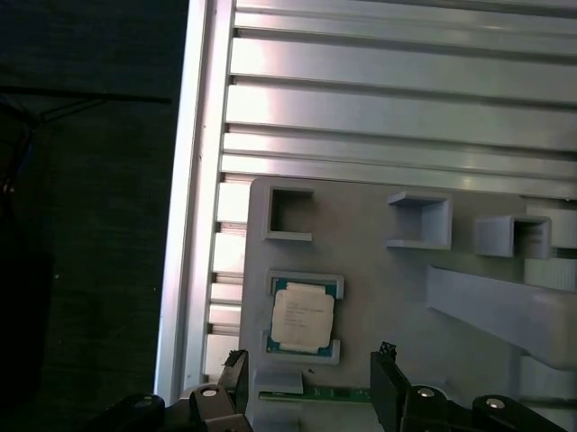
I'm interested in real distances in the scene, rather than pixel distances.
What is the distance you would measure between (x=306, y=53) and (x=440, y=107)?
0.12 meters

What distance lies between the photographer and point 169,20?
1146 millimetres

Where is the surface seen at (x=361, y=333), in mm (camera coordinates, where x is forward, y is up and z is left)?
(273, -86, -56)

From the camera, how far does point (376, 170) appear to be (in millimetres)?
286

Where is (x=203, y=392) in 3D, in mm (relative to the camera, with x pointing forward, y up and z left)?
(108, -52, 25)

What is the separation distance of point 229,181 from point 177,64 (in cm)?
102.3

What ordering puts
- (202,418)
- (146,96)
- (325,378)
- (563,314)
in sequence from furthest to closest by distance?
(146,96)
(325,378)
(563,314)
(202,418)

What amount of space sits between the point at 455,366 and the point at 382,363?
0.579ft

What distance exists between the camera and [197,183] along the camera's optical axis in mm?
288

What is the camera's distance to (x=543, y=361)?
0.14 meters

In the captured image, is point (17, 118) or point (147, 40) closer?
point (17, 118)

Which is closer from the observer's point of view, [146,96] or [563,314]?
[563,314]

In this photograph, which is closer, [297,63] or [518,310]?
[518,310]

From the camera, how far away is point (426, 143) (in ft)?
0.94

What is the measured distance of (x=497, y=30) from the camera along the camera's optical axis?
0.29m

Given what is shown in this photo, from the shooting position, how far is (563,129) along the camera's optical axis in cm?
28.8

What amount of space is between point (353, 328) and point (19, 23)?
4.849 ft

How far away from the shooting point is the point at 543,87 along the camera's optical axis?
0.29 meters

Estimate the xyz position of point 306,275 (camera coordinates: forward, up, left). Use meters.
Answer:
(0.263, -0.040, -0.014)

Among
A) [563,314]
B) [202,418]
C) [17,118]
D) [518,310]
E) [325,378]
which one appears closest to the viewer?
[202,418]

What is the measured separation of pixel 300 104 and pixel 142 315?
101.1 cm

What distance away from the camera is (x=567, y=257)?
0.937ft

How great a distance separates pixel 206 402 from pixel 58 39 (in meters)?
1.44
